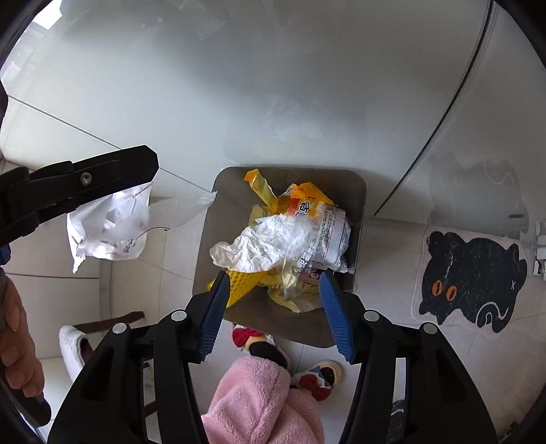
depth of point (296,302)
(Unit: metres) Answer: 0.304
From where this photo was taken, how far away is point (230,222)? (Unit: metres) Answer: 0.304
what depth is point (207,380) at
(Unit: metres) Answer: 0.635
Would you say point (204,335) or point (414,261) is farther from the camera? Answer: point (414,261)
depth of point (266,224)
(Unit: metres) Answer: 0.269
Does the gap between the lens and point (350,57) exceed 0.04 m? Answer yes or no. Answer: Yes
